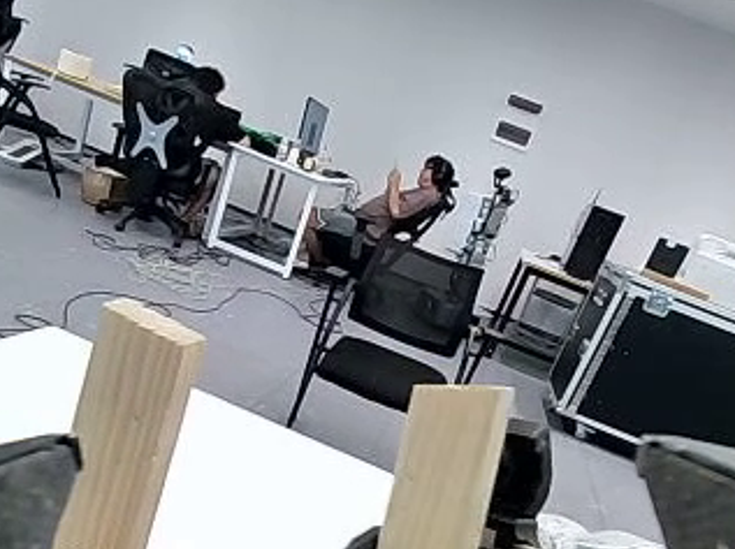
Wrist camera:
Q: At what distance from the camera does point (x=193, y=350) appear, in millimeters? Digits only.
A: 224
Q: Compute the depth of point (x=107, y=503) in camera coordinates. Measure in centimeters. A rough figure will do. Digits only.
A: 22
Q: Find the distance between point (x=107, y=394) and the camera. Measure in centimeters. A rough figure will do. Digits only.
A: 22
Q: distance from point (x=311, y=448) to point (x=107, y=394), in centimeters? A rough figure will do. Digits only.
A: 55
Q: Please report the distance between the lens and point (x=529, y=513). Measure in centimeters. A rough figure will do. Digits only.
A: 33
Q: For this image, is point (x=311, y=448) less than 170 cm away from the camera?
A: Yep.
